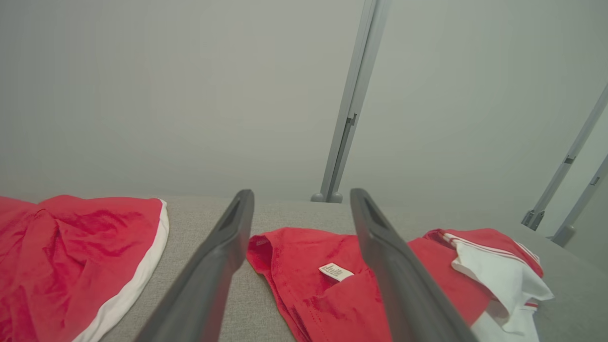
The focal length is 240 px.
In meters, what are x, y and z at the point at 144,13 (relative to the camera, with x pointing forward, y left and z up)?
(0.496, 0.327, 0.324)

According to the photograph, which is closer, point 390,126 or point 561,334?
point 561,334

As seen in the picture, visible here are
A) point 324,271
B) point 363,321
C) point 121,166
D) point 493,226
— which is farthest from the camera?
point 121,166

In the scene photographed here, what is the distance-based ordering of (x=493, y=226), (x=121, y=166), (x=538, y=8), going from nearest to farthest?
(x=493, y=226) < (x=121, y=166) < (x=538, y=8)

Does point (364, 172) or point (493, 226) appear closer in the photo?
point (493, 226)

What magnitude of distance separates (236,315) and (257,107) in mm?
506

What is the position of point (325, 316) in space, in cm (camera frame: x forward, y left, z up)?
(20.9, -1.9, -12.9)

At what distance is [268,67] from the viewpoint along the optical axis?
59.4 centimetres

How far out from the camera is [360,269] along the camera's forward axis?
0.903 feet

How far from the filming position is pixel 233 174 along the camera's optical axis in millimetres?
672

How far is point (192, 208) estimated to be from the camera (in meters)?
0.37

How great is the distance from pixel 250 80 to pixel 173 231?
16.41 inches

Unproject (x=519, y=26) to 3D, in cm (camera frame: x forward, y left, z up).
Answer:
(69.7, -64.8, 43.8)

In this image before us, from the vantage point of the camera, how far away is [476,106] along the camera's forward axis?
2.536ft

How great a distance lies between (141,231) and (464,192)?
101.7 cm

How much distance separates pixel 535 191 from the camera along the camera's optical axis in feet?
3.23

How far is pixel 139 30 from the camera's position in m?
0.50

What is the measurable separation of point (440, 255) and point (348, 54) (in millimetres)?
538

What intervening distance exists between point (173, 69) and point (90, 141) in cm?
26.1

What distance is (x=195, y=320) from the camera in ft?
0.18

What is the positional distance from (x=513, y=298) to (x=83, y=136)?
0.82 meters

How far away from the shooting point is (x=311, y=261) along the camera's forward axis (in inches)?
10.55

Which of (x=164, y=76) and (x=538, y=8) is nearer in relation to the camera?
(x=164, y=76)
